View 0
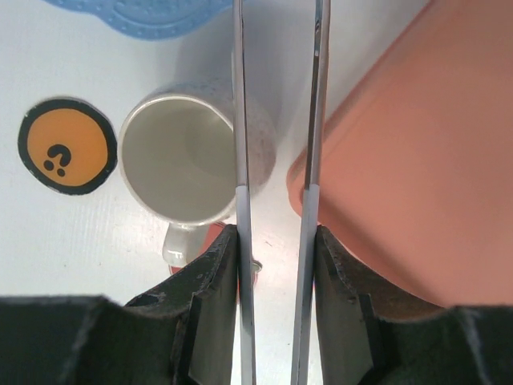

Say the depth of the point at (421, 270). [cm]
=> About 26.7 centimetres.
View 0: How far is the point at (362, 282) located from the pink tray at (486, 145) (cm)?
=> About 20.8 centimetres.
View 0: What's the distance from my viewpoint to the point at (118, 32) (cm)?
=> About 24.9 centimetres.
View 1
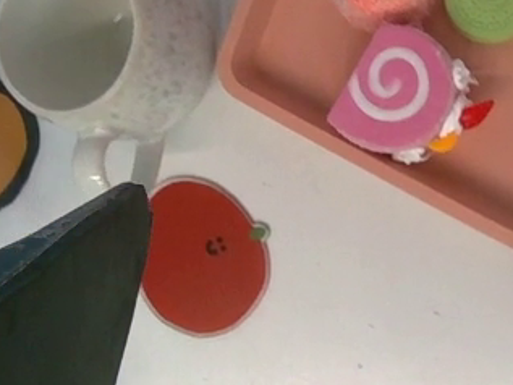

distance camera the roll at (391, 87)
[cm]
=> About 30.7 centimetres.
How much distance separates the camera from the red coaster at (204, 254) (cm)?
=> About 40.1 centimetres.
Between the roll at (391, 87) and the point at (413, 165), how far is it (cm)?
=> About 4.4 centimetres.
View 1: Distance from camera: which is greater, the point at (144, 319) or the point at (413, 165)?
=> The point at (144, 319).
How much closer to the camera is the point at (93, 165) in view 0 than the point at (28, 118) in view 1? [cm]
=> 13.4 centimetres.
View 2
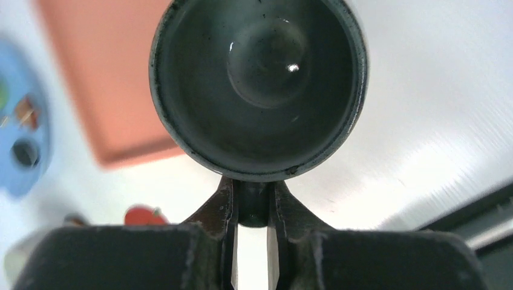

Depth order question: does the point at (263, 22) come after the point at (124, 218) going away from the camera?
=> No.
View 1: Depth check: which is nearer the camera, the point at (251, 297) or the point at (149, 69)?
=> The point at (149, 69).
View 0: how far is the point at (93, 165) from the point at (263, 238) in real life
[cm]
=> About 16.0 centimetres.
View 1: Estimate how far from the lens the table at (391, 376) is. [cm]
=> About 36.7 centimetres.
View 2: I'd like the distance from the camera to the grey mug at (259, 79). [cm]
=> About 13.1 centimetres.
